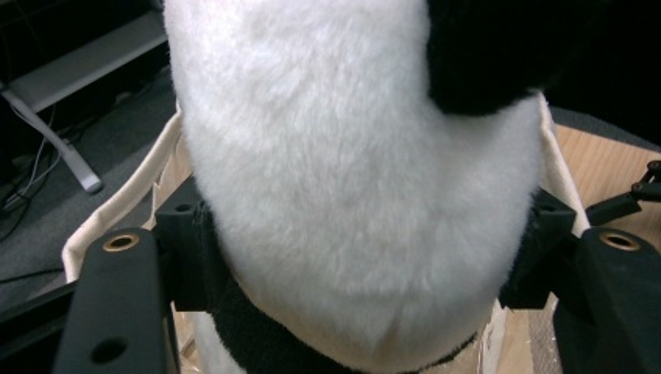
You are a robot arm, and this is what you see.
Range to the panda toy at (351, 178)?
Approximately 59 mm

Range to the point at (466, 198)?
Approximately 63 mm

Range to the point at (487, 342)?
Approximately 257 mm

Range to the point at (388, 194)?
Approximately 60 mm

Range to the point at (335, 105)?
Approximately 57 mm

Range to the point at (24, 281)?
Approximately 1203 mm

